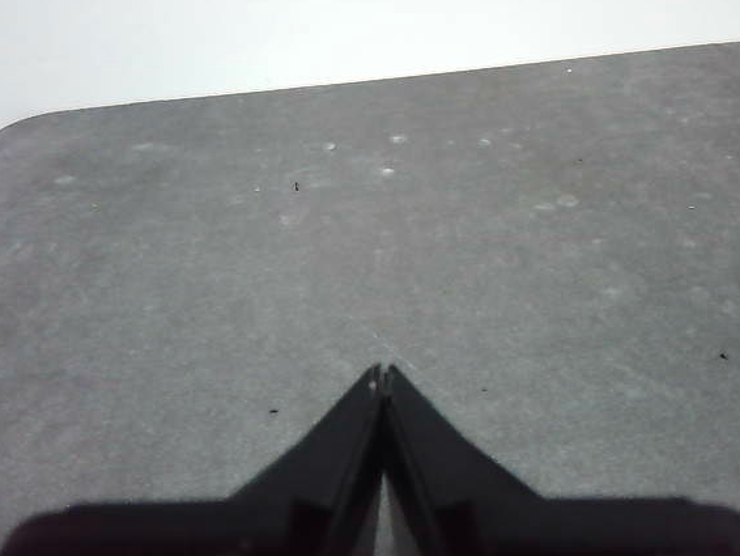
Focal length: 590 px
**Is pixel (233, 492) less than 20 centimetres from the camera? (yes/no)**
no

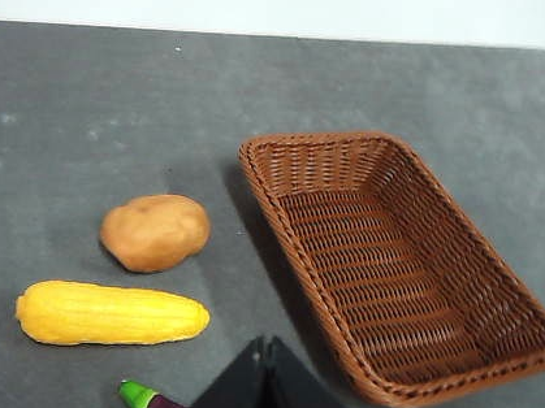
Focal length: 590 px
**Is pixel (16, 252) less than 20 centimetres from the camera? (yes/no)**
no

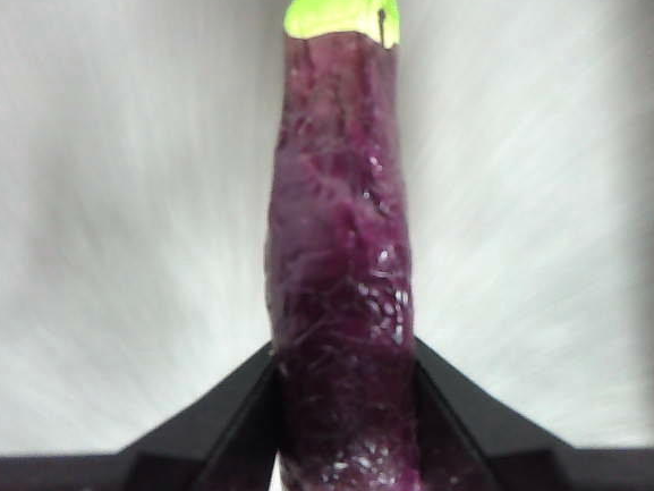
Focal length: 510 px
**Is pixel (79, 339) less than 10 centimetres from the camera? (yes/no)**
no

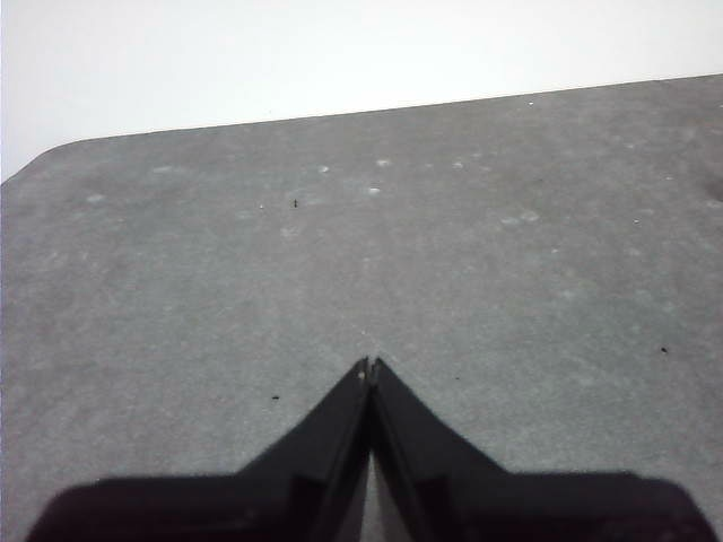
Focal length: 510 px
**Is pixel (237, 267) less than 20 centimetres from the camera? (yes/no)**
no

